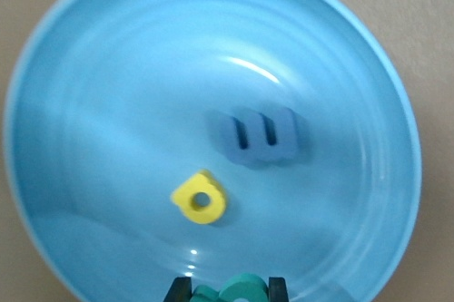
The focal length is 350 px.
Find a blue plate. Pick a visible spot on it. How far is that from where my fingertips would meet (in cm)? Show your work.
Where the fingertips would meet: pixel (228, 296), depth: about 16.4 cm
Blue plate: pixel (173, 41), depth: about 16.7 cm
Forward = object depth - fingertip depth = 16.7 - 16.4 = 0.3 cm
Right of the fingertips: about -2.6 cm
Down from the fingertips: about -12.0 cm
Total distance = sqrt(forward^2 + right^2 + down^2) = sqrt(0.3^2 + (-2.6)^2 + (-12.0)^2) = 12.3 cm
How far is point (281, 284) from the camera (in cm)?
15.1
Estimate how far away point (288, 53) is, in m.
0.159
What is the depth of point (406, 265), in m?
0.186
